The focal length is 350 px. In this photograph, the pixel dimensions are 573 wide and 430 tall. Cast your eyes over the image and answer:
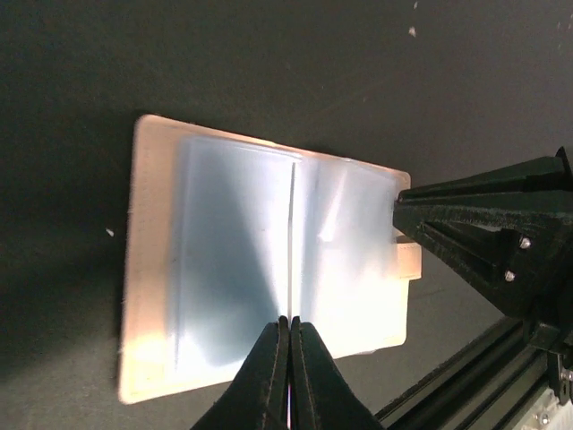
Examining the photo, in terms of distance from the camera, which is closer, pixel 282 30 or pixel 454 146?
pixel 282 30

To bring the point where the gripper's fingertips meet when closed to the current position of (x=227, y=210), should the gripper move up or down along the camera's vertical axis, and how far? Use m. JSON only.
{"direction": "up", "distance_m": 0.036}

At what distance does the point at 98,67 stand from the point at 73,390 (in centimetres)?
11.4

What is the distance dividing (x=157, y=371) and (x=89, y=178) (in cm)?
7.6

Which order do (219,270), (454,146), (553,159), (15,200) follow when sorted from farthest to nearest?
(454,146)
(553,159)
(219,270)
(15,200)

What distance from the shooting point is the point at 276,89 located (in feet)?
0.54

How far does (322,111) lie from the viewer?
0.594 ft

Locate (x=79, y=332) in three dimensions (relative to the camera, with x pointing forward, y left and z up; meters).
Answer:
(0.122, 0.073, -0.040)

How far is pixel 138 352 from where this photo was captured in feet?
0.43

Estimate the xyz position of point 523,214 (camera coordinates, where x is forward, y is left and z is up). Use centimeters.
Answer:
(14.8, -10.0, 0.1)

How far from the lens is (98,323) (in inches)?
4.94

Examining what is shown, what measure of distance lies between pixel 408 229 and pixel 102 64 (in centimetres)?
16.3

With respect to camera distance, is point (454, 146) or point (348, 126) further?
point (454, 146)

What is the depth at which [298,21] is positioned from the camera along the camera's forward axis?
17.2 centimetres

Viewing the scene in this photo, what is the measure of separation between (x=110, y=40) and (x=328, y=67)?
10.3 cm

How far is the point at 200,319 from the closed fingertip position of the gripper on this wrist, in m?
0.06

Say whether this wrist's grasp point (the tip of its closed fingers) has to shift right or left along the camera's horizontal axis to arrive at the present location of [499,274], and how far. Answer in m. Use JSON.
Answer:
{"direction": "right", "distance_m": 0.106}

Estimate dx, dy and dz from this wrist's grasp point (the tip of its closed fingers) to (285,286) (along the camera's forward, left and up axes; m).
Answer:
(0.069, 0.002, 0.001)

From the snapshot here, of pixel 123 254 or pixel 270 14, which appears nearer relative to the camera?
pixel 123 254

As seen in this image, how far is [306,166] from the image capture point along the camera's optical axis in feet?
0.56

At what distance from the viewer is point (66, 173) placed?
0.12m

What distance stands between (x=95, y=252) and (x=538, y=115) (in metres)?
0.38

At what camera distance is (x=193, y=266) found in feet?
0.46

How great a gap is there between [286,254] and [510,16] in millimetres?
293

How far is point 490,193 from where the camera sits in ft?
0.58

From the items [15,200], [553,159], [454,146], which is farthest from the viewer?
[454,146]

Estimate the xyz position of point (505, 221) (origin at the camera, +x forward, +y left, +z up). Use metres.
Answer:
(0.154, -0.097, -0.002)
